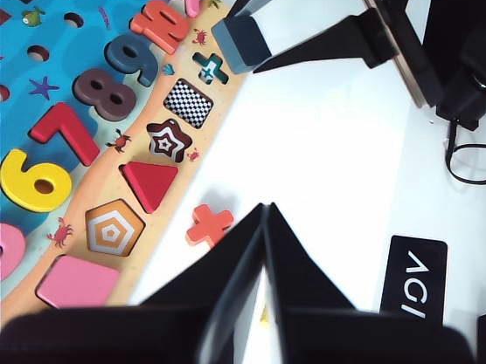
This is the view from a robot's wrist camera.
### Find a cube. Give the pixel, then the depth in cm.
(242, 43), 21.3cm

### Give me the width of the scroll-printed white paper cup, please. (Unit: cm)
I can't answer that: there isn't a scroll-printed white paper cup in the photo.

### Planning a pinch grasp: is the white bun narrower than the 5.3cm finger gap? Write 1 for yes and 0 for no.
I don't see a white bun.

